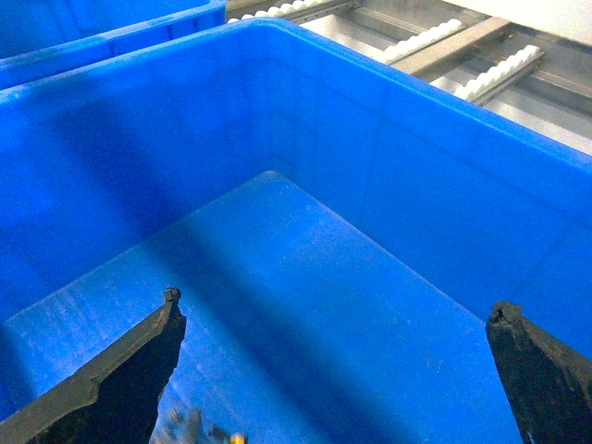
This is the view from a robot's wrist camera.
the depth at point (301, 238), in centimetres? 35.9
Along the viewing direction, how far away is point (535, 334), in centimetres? 8.3
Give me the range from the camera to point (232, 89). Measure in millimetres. 324
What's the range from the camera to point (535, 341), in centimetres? 8.1
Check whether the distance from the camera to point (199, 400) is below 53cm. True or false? true
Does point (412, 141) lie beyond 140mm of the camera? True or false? true
